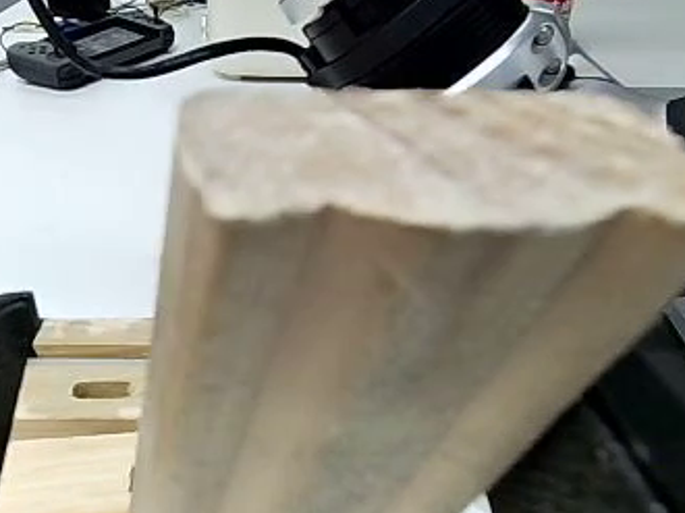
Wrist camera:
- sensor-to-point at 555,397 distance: 60 mm
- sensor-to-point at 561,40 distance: 229 mm
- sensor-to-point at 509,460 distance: 66 mm
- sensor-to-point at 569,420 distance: 65 mm
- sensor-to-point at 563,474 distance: 65 mm
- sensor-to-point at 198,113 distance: 56 mm
